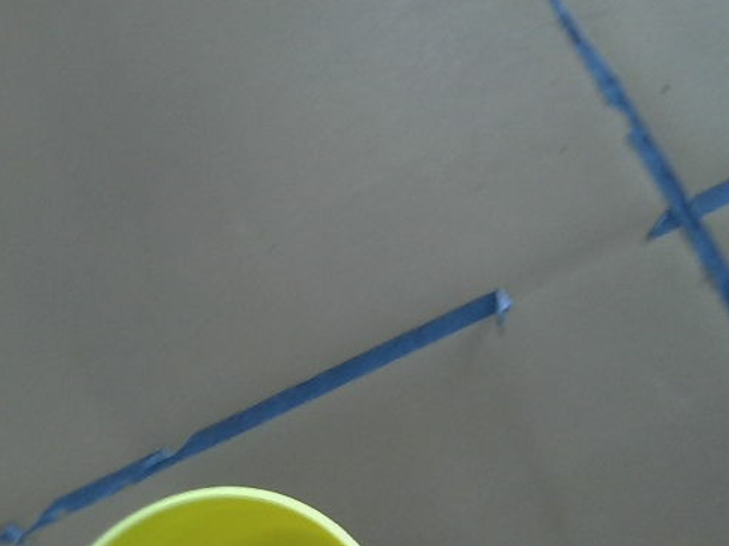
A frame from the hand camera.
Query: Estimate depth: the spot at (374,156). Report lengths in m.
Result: Close to 0.353 metres.
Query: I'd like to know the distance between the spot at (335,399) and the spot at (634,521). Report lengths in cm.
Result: Straight line: 14.2 centimetres.
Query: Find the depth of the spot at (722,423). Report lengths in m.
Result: It's 0.305 metres away.
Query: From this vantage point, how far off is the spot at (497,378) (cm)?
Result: Maybe 32.3 centimetres.
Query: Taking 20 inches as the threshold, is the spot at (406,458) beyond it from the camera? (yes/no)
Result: No
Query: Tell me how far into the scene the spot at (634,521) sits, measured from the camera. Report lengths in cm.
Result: Estimated at 30.2 centimetres.
